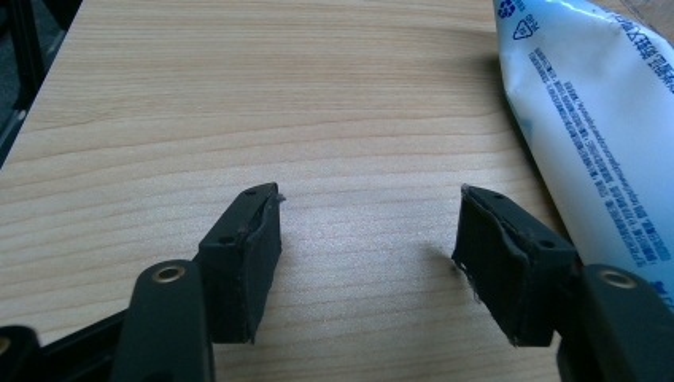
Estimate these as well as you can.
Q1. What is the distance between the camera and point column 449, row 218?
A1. Around 118 mm

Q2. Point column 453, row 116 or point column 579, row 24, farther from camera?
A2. Point column 453, row 116

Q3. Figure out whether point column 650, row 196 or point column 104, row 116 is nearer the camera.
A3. Point column 650, row 196

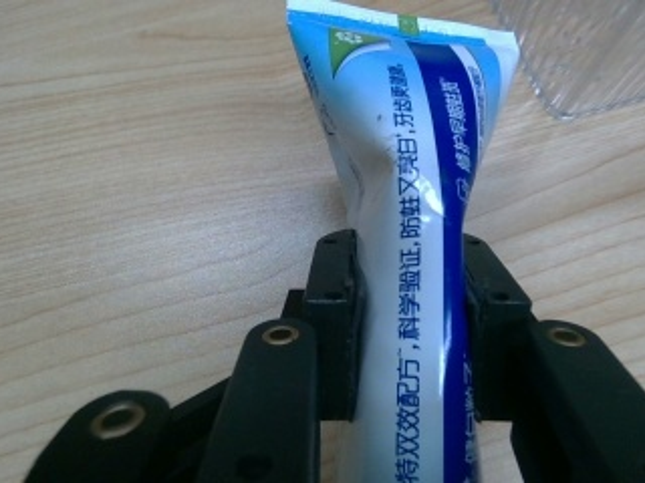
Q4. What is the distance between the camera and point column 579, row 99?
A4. Around 139 mm

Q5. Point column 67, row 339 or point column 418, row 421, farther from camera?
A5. Point column 67, row 339

